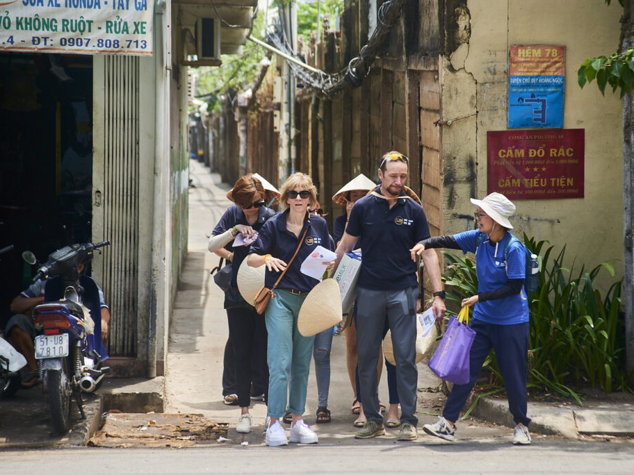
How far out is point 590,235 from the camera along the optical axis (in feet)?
46.3

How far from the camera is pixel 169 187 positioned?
44.5ft

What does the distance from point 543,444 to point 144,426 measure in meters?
3.03

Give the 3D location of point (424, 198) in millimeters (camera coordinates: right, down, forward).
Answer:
(1104, -397, 15780)

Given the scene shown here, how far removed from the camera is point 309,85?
1118 inches

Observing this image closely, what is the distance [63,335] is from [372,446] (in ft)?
7.23

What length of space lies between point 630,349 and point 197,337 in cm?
599

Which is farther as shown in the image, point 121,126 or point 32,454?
point 121,126

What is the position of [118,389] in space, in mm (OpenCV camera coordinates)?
(-1606, 1229, 12445)

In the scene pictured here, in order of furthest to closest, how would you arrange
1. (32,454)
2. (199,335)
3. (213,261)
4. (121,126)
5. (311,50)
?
1. (311,50)
2. (213,261)
3. (199,335)
4. (121,126)
5. (32,454)

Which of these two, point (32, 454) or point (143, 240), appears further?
point (143, 240)

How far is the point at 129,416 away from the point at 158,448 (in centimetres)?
178

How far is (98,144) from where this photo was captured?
1276 cm

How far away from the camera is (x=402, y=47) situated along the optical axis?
1673 cm

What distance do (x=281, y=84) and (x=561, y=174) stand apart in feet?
59.0

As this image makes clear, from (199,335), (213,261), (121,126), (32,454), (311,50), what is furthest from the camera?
(311,50)

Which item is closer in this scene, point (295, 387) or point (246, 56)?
point (295, 387)

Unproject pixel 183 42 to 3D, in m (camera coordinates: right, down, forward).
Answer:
(-1.87, -2.74, 21.55)

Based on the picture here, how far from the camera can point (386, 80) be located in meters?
18.7

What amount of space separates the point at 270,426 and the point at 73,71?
335 inches

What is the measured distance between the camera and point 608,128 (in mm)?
13945

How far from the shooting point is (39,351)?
33.2 feet

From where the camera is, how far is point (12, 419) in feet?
36.4
